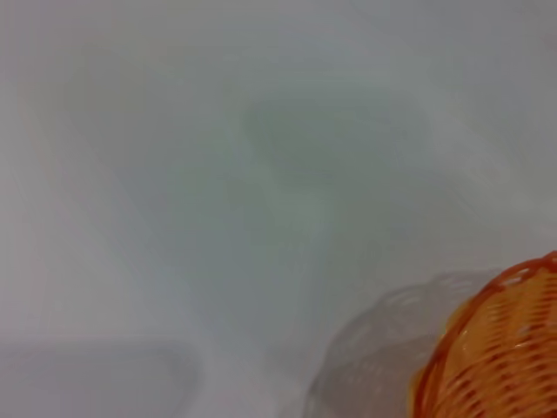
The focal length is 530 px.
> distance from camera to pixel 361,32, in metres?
The depth is 0.336 metres.
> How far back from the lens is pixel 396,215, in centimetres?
Somewhere near 28.1 centimetres.
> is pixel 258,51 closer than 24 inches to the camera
Yep
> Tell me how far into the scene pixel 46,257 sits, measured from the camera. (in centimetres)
It's roughly 23.3 centimetres from the lens.
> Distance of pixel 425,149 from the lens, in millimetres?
About 305 millimetres from the camera.
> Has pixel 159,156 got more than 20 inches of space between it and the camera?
Nope
